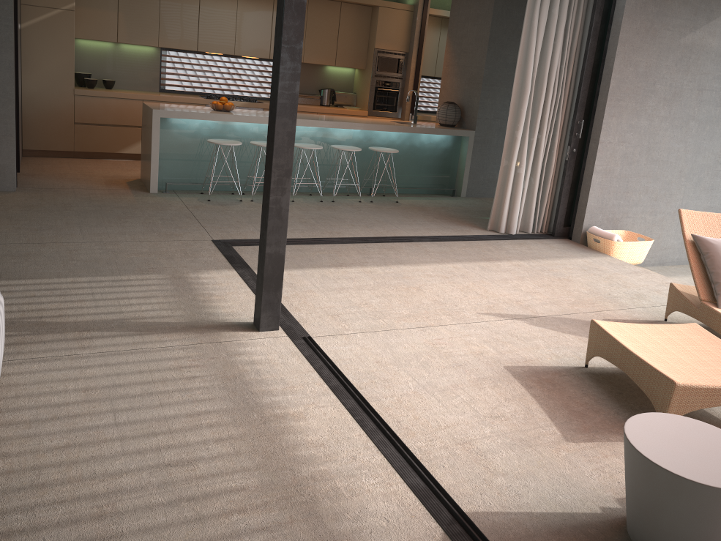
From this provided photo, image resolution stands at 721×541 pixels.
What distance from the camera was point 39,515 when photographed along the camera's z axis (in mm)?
2225

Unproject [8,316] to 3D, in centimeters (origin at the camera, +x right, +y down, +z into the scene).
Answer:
(-197, 26, 365)

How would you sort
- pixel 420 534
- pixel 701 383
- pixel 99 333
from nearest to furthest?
pixel 420 534 < pixel 701 383 < pixel 99 333

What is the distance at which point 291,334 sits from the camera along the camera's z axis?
12.6ft

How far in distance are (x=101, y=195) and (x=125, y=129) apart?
2249 millimetres

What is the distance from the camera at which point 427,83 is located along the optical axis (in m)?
11.1

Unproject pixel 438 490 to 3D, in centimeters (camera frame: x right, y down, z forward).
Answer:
(31, 86, 261)

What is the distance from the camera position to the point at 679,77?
679 centimetres

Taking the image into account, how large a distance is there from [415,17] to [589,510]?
28.1 feet

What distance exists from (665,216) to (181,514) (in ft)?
21.9

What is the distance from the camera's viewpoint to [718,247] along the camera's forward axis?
449 centimetres

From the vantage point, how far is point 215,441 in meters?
2.73

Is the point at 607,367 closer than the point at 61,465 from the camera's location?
No

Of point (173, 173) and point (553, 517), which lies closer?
point (553, 517)

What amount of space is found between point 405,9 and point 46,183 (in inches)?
228

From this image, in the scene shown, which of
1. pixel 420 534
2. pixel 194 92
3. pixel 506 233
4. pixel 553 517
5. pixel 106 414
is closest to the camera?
pixel 420 534

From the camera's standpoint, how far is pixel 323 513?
7.85ft

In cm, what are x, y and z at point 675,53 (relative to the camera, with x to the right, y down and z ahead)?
(331, -228, 665)

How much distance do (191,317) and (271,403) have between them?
3.56 ft

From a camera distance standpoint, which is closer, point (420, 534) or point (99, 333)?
point (420, 534)

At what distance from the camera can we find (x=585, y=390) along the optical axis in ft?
11.8

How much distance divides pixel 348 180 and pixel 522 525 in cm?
581

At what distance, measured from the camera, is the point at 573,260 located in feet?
20.4
